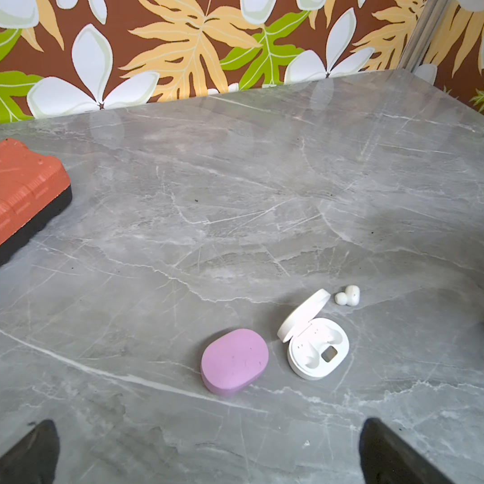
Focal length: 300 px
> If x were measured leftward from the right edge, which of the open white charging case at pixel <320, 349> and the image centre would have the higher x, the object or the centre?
the centre
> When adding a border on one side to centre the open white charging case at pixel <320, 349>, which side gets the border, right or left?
right
